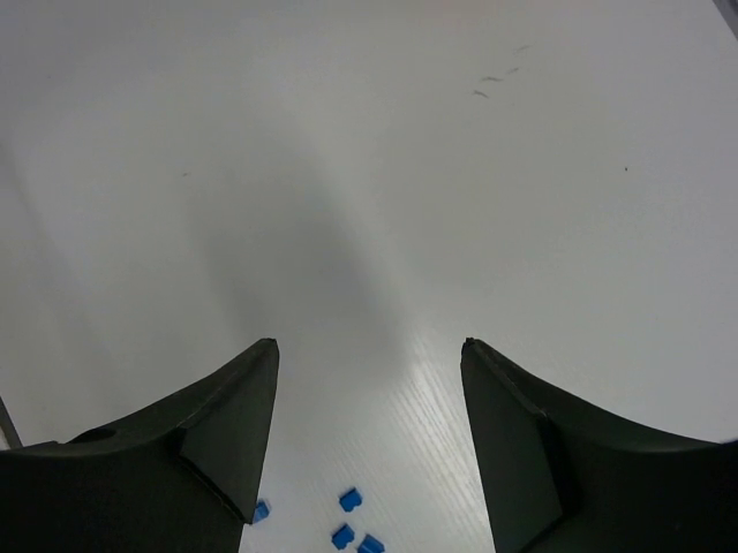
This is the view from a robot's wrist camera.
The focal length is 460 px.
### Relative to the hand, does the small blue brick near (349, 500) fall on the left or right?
left

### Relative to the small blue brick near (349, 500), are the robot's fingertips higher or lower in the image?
higher

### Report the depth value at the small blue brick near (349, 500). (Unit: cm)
35.1

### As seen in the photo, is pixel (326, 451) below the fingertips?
yes

